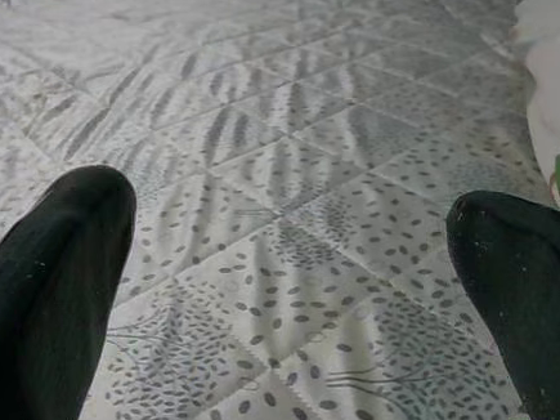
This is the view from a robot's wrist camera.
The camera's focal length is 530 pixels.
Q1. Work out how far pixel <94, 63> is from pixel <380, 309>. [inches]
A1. Roughly 22.3 inches.

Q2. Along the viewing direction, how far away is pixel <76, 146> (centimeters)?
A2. Roughly 51.6 centimeters.

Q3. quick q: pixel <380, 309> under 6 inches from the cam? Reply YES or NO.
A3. NO.

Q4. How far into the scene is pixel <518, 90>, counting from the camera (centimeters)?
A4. Roughly 57.6 centimeters.

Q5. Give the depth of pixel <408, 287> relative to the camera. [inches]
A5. Roughly 13.3 inches.

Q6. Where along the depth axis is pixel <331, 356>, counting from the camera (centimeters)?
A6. Roughly 30.0 centimeters.

